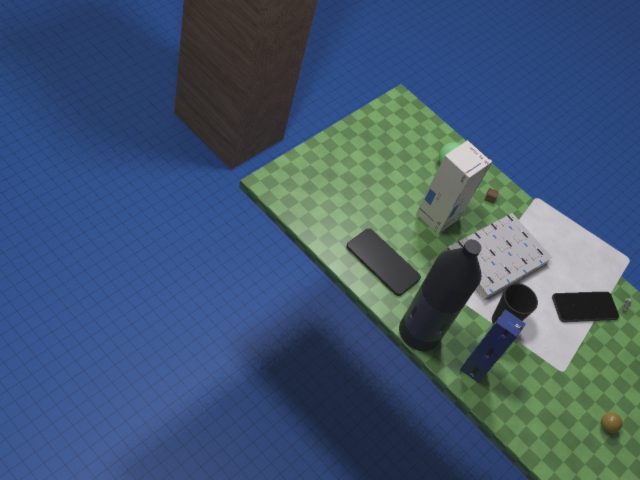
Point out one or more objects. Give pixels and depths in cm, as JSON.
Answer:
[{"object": "box", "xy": [492, 346], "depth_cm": 155.2}]

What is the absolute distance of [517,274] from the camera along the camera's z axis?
1792mm

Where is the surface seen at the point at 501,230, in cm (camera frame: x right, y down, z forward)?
(39.9, -2.1, 185.2)

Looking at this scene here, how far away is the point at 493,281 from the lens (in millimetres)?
1769

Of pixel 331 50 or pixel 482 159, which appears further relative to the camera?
pixel 331 50

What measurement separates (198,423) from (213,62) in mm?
1119

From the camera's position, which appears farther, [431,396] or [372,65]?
[372,65]

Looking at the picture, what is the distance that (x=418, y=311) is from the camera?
5.196 ft

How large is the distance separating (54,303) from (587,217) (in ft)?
6.312

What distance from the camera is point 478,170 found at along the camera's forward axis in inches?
66.66

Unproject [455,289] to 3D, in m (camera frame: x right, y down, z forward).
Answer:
(0.238, 0.087, 1.478)

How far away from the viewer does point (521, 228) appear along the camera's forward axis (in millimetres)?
1867

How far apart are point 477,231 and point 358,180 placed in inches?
11.23

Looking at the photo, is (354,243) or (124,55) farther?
(124,55)

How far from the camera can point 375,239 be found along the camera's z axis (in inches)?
70.44

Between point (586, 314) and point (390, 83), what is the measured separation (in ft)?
5.799

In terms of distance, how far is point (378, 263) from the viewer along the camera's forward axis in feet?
5.760

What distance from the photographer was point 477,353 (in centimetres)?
159.2
